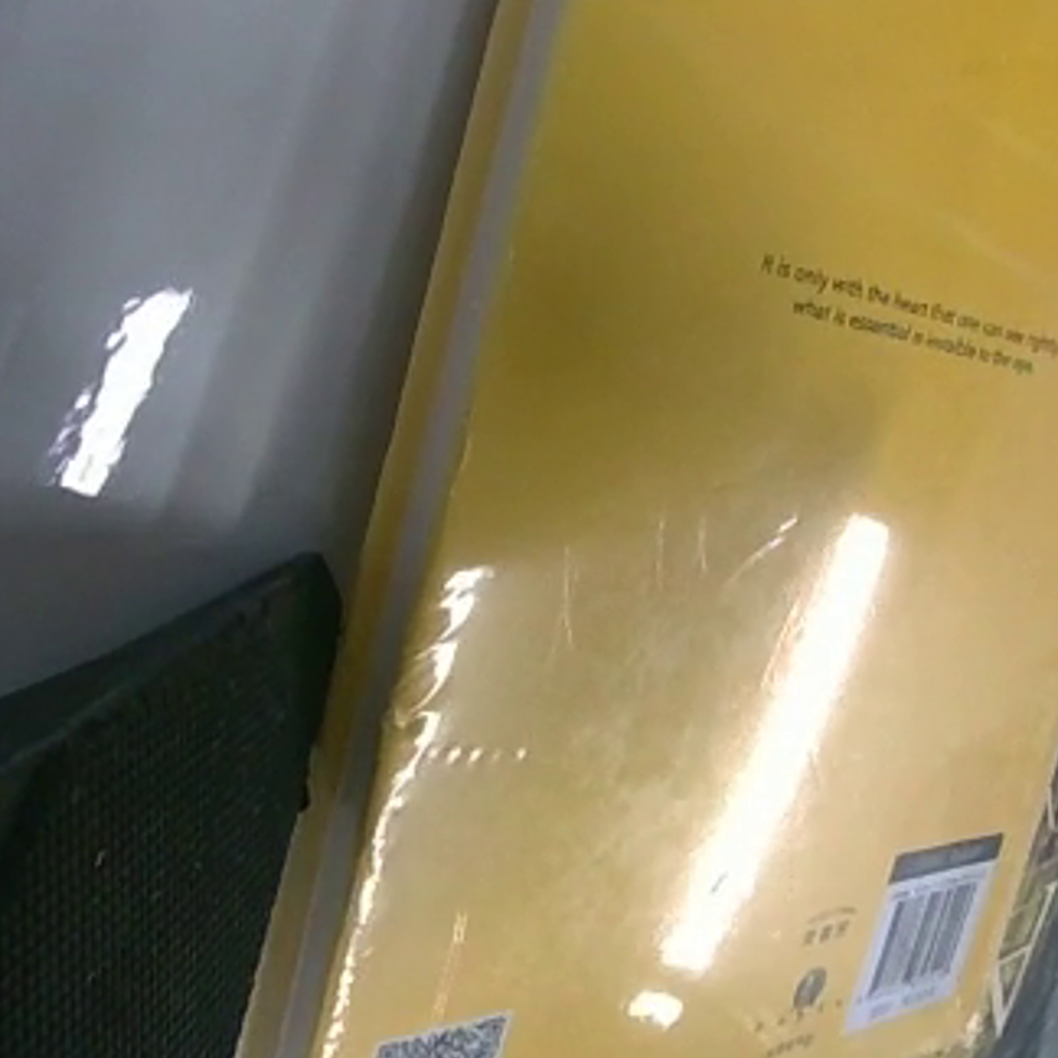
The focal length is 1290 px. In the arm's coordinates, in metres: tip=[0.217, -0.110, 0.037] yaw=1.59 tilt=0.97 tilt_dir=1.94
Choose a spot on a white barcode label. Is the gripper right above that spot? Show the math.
White barcode label: pixel (938, 883)
Spot straight below the gripper: (670, 563)
Error right in the image ≈ 0.043 m
Error up in the image ≈ -0.091 m
Image right, in the arm's axes = (cos(yaw), sin(yaw)) = (cos(1.59), sin(1.59)) = (-0.019, 1.000)
Image up, in the arm's axes = (-sin(yaw), cos(yaw)) = (-1.000, -0.019)
Move = error right * image right + error up * image up = 0.043 * (-0.019, 1.000) + (-0.091) * (-1.000, -0.019) = (0.090, 0.045) m
Target = tip + move = (0.217, -0.110) + (0.090, 0.045) = (0.307, -0.065) m
Distance to move = sqrt(0.090^2 + 0.045^2) = 0.101 m
Lined up (within 0.02 m)? 0.101 >= 0.02, so no
